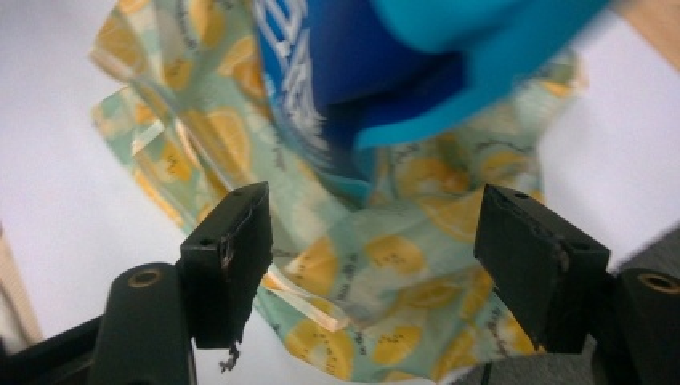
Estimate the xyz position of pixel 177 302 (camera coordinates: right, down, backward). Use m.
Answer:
(-0.028, 0.019, -0.061)

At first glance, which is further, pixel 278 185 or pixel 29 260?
pixel 29 260

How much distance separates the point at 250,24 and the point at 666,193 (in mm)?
317

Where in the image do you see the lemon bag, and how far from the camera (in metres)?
(377,271), 0.164 metres

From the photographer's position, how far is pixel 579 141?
0.849 feet

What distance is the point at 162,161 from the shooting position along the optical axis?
234 mm

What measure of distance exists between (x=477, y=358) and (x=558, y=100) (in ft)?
0.533

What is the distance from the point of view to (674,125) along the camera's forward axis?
25.8cm

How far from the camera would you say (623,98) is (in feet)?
0.869

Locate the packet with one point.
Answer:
[385, 72]

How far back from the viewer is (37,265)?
0.840 ft

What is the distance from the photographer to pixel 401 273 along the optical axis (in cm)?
16.4

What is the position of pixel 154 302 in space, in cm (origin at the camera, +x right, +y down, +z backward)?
(-3.2, 1.9, -6.1)

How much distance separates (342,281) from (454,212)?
64mm

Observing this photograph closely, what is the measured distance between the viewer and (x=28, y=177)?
0.892 feet

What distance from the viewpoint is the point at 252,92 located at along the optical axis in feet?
0.691

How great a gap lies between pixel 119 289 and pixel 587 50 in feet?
1.129

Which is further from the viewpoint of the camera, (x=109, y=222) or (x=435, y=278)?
(x=109, y=222)

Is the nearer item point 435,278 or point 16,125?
point 435,278
